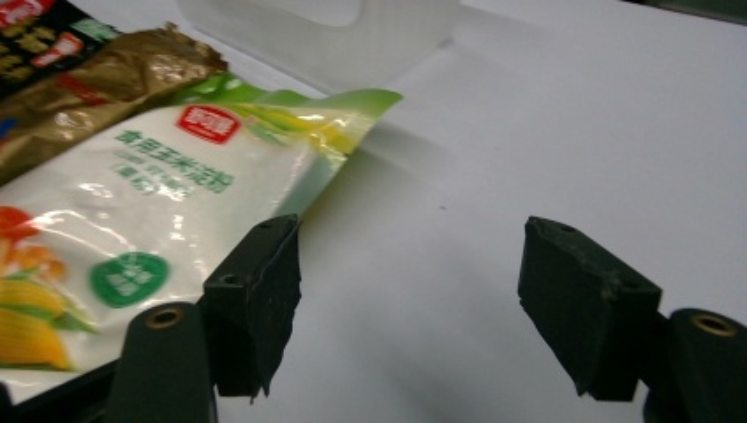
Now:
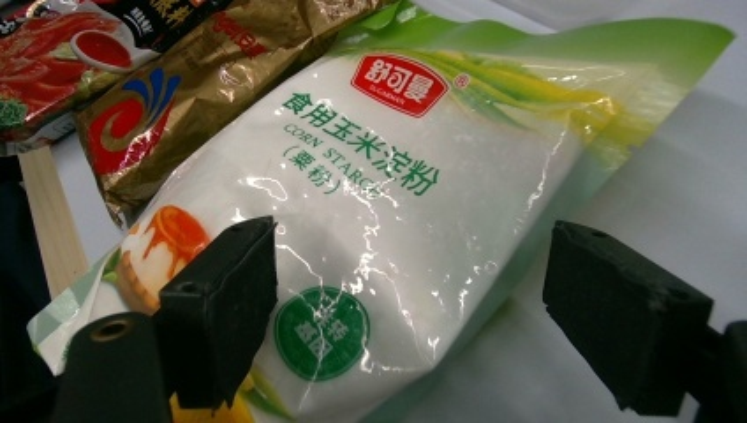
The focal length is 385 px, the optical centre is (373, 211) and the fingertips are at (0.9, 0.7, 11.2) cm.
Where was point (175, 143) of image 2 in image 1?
[5, 172]
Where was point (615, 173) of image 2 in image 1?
[341, 170]
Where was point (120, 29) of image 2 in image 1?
out of view
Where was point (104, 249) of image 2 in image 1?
out of view
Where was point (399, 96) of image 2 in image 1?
[209, 131]
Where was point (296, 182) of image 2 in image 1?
[121, 187]
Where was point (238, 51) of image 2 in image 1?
[79, 102]
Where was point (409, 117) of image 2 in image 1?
[216, 145]
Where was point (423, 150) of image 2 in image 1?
[224, 165]
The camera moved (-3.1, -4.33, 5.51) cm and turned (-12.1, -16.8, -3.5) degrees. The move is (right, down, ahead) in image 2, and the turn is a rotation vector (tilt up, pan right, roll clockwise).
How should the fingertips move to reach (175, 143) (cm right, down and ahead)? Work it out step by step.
Match in image 1: (5, 172)
Lens distortion: small
Corrected for the turn = (5, 172) rotated by (12.1, 16.8, 3.5) degrees = (172, 86)
Disparity in y = 86 - 143 = -57 px
Pixels from centre = 86 - 211 = -125 px
Depth = (focal length * move down - pixels from centre * move ahead) / disparity = (385 * (-4.33) - (-125) * 5.51) / (-57) = (-1667.05 - (-688.75)) / (-57) = -978.3 / (-57) = 17.2 cm
Right of the camera = (x - centre x) * depth / focal length = (175 - 373) * 17.2 / 385 = -8.8 cm
Down from the camera = (y - centre y) * depth / focal length = (143 - 211) * 17.2 / 385 = -3.0 cm
Offset = (right, down, depth) - fingertips = (-8.8, -3.0, 17.2) - (0.9, 0.7, 11.2) = (-9.7, -3.7, 6.0) cm
Between the fingers? no
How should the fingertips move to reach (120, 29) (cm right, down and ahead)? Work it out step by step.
Match in image 1: out of view, so can't triangulate
Estimated depth: about 23.8 cm
Right of the camera: about -15.8 cm
Down from the camera: about -11.4 cm
Offset = (right, down, depth) - fingertips = (-15.8, -11.4, 23.8) - (0.9, 0.7, 11.2) = (-16.7, -12.1, 12.6) cm
Between the fingers? no
